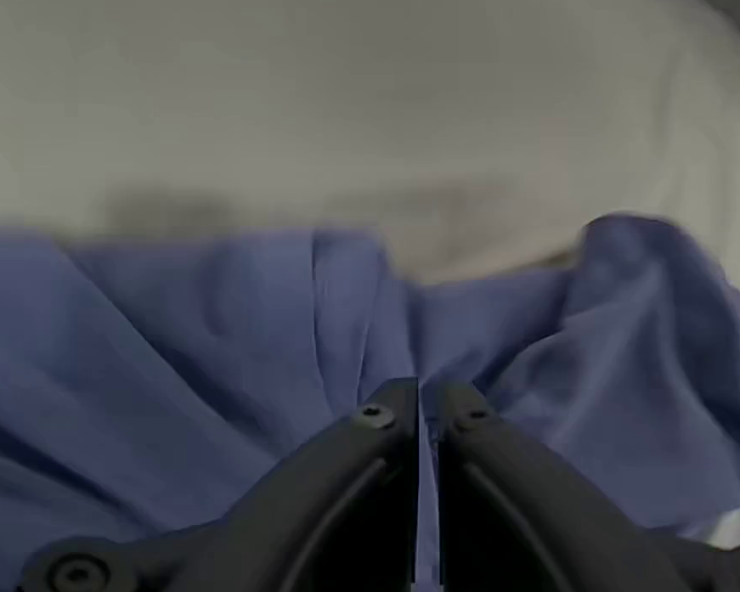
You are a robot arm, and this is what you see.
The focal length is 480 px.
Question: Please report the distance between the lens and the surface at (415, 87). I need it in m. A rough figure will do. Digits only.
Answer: 0.26

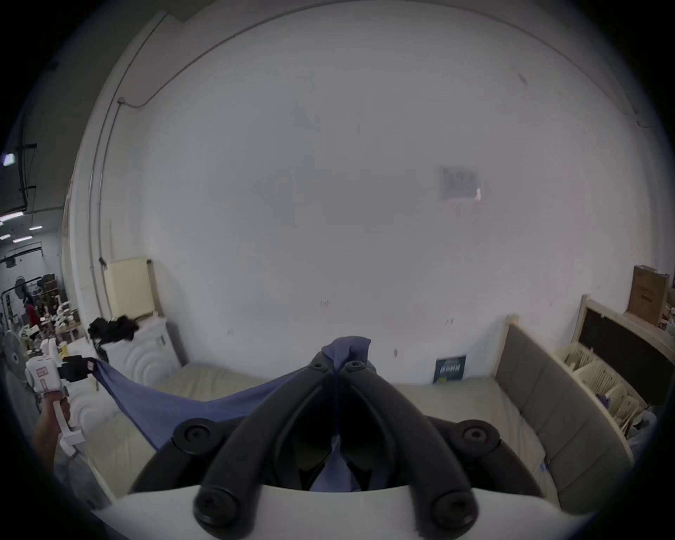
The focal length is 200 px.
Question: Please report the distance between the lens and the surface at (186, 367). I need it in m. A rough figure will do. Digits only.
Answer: 1.05

